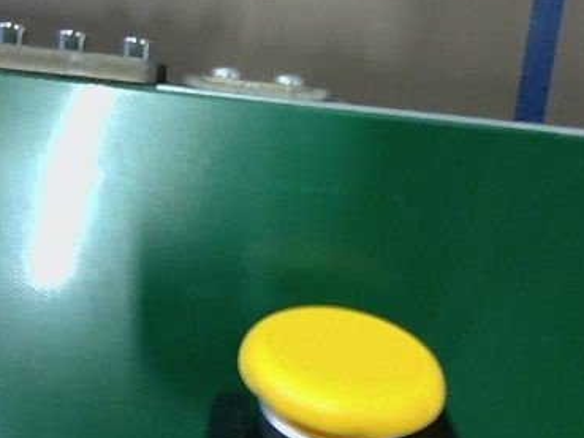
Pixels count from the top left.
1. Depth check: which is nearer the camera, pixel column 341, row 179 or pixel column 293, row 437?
pixel column 293, row 437
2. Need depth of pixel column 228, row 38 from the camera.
approx. 22.9 cm
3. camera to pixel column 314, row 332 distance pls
approx. 14.9 cm
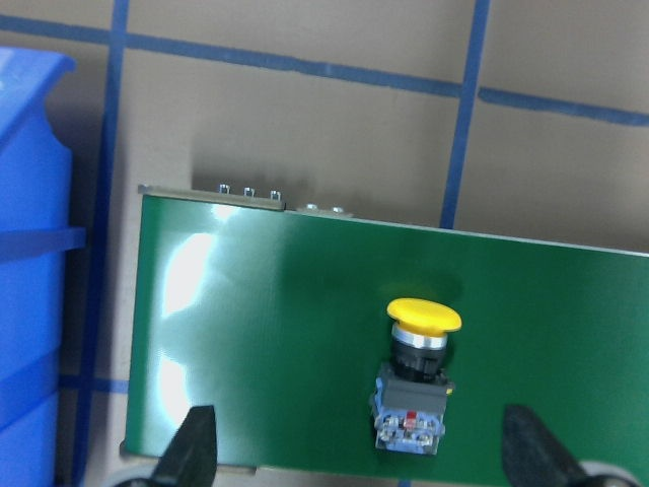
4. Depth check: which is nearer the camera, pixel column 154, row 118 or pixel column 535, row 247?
pixel column 535, row 247
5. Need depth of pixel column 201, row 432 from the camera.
approx. 13.0 cm
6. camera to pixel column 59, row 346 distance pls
approx. 32.8 cm
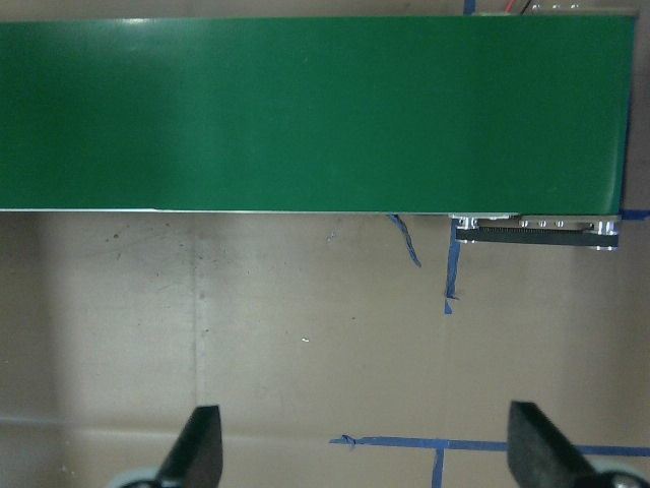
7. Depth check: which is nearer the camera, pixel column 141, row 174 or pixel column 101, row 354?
pixel column 141, row 174
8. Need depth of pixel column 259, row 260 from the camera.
approx. 46.4 cm
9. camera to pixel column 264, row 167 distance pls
approx. 37.9 cm
